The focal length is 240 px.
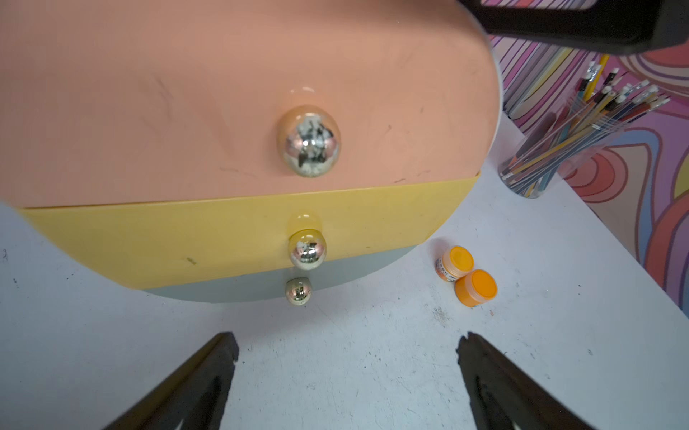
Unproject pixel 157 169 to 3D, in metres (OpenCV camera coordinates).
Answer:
(-0.057, -0.012, 0.073)

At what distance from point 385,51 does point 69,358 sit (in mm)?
314

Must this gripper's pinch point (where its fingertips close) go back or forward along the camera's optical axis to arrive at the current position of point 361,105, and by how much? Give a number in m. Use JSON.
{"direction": "back", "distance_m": 0.020}

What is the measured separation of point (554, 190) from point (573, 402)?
0.330 metres

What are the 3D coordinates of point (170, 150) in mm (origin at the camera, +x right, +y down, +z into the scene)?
(-51, -17, 70)

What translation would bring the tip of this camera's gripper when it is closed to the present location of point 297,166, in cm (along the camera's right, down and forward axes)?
(-1.4, -6.3, -2.4)

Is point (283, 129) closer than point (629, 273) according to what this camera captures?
Yes

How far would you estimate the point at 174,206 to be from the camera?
0.081m

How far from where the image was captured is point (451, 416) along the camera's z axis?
23.0 centimetres

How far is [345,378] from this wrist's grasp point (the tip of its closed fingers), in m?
0.166

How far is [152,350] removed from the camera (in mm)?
211

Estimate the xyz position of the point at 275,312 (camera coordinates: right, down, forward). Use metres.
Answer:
(-0.073, 0.097, 0.247)

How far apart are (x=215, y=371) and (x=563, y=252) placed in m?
0.477

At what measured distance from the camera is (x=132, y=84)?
6.0 cm

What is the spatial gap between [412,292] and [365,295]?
0.190 feet

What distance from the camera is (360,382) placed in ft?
0.753

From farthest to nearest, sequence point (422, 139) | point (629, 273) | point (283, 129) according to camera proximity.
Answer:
point (629, 273)
point (422, 139)
point (283, 129)

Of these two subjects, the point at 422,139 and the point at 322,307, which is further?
the point at 322,307

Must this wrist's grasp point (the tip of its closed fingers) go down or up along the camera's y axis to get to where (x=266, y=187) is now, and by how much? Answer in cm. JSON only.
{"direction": "up", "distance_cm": 5.8}

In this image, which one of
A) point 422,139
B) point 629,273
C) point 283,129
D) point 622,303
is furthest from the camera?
point 629,273

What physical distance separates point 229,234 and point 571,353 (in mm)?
397

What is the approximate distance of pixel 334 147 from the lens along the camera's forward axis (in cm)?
7.1

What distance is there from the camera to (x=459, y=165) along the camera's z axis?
106 millimetres

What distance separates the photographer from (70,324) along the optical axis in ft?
0.689

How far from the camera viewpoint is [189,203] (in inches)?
3.21

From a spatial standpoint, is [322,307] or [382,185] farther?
[322,307]

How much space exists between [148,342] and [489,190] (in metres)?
0.489
